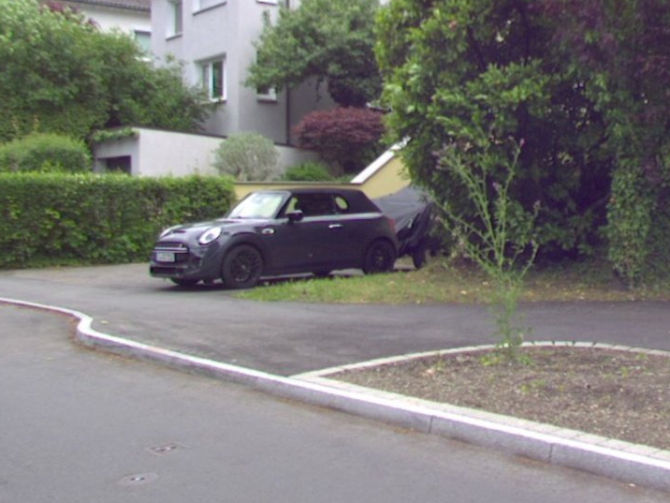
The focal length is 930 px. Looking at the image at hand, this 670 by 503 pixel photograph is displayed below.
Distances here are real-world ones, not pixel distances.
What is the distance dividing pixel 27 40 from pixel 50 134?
2.31m

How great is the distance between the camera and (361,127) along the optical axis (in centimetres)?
2434

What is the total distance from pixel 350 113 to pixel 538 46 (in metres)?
12.0

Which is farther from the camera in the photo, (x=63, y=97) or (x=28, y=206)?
(x=63, y=97)

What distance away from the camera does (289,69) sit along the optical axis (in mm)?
25832

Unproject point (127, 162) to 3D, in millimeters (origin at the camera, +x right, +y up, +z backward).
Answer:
(-5199, 2261, -24962)

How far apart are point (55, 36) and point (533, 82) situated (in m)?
16.7

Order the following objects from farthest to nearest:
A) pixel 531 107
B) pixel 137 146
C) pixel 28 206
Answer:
pixel 137 146, pixel 28 206, pixel 531 107

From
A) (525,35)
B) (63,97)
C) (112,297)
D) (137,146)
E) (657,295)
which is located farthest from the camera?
(63,97)

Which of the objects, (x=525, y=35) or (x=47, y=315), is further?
(x=525, y=35)

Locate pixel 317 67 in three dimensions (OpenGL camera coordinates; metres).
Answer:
(-0.43, 4.91, -25.77)

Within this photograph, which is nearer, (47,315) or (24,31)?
(47,315)

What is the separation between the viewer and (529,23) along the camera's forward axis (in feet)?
40.9

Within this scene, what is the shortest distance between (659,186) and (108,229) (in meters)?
11.4

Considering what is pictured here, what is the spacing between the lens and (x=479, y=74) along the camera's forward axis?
1251 cm

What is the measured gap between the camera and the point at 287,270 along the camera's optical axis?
13.8 m

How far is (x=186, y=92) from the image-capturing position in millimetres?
27708

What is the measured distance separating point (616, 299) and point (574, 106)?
4.62 metres

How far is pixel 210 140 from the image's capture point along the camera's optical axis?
24.4 metres

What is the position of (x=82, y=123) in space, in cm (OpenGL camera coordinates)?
(-643, 330, -2547)

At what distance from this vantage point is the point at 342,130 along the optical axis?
79.0 ft

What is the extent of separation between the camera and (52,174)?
2009 cm

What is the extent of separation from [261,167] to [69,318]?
12.1 meters
